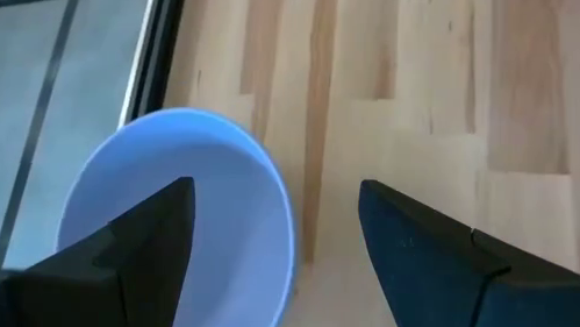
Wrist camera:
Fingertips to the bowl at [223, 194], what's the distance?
approximately 14 centimetres
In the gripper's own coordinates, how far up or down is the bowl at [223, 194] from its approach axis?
7 centimetres down
